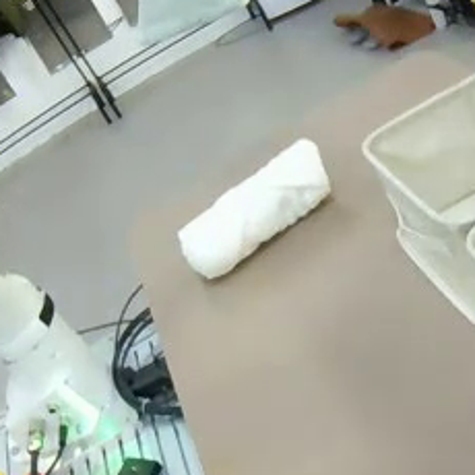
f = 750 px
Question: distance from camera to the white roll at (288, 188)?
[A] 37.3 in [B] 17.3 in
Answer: [A] 37.3 in

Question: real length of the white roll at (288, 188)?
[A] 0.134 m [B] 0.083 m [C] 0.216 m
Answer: [C] 0.216 m

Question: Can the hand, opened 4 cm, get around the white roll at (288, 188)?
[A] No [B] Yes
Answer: [A] No

